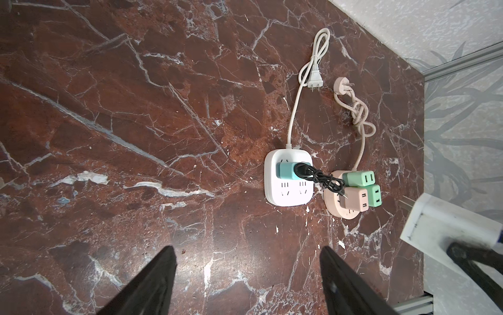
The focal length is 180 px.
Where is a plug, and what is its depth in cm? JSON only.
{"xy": [355, 202], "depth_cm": 34.8}
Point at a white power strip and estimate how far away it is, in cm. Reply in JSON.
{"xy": [287, 193], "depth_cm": 32.1}
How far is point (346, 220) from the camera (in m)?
0.429
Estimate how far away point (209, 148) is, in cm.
29.5
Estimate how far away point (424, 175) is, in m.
0.651
